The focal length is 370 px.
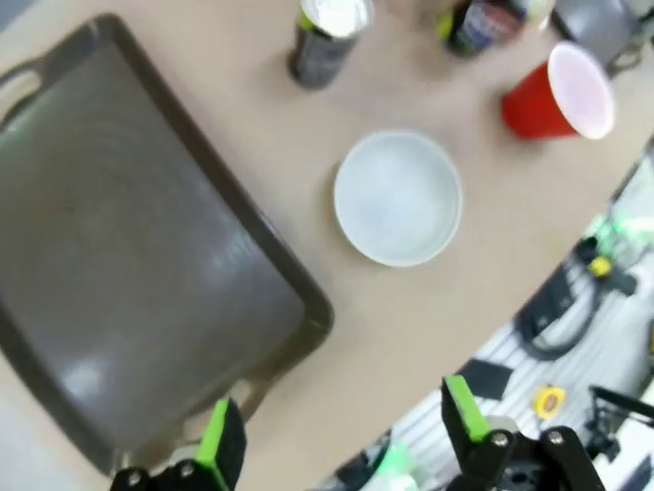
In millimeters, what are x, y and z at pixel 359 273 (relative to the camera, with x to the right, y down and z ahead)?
(30, 20, 337)

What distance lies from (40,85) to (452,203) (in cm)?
43.9

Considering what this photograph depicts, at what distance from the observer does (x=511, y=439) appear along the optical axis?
85 millimetres

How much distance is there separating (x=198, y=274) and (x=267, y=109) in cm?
15.9

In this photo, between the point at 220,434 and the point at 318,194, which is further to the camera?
the point at 318,194

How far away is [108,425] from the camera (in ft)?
0.954

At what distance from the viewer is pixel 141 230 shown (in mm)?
296

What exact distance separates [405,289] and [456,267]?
0.060 meters

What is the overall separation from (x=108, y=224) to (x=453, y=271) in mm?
330

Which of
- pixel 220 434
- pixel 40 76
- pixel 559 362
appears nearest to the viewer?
pixel 220 434

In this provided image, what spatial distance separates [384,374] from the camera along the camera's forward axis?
34.4cm

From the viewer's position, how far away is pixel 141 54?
269 mm

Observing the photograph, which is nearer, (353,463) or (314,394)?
(314,394)

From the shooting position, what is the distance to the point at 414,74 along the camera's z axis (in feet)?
1.144

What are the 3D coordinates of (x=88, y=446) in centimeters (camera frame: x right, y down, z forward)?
(-23.2, 19.0, 27.2)

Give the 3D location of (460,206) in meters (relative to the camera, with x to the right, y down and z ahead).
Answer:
(0.128, -0.043, 0.339)

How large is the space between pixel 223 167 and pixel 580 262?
1.997ft

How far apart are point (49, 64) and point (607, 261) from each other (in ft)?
2.805

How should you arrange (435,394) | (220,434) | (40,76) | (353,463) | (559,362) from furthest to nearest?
(559,362), (435,394), (353,463), (40,76), (220,434)

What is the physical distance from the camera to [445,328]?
0.356 meters

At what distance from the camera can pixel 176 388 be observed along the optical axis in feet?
0.998

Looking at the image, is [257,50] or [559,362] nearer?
[257,50]

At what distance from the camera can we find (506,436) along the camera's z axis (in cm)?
8.6
